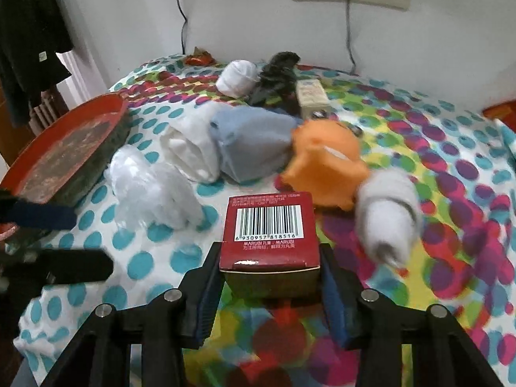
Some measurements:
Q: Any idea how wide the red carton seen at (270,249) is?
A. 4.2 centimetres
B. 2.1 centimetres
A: A
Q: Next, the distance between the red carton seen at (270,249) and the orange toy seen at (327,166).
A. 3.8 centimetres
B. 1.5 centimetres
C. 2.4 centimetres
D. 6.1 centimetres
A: D
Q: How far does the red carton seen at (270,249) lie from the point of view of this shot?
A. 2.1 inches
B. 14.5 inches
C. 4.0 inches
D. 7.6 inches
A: C
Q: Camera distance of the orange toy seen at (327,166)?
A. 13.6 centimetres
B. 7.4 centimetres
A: A
